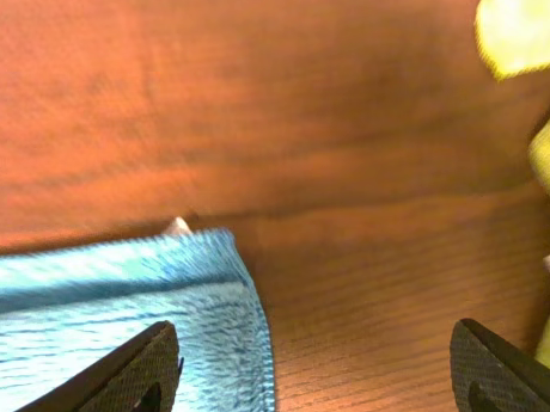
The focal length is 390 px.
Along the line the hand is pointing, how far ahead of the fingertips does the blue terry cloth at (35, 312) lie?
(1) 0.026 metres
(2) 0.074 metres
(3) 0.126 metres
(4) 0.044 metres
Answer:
(4)
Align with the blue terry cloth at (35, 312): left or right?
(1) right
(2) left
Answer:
(2)
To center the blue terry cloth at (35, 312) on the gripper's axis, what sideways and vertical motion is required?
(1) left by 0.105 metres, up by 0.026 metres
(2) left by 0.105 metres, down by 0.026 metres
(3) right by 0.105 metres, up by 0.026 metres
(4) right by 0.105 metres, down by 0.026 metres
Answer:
(2)
